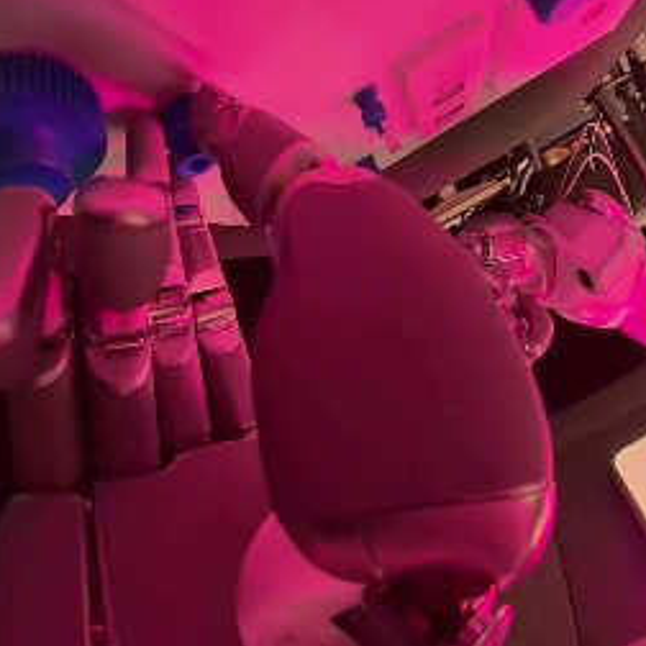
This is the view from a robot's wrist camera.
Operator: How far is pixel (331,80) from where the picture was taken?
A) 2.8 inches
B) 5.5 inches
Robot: B) 5.5 inches
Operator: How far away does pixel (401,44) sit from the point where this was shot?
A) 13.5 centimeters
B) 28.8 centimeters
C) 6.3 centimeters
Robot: A) 13.5 centimeters
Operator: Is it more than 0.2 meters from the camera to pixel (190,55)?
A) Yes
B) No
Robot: B) No
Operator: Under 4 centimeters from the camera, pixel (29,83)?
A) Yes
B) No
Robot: B) No
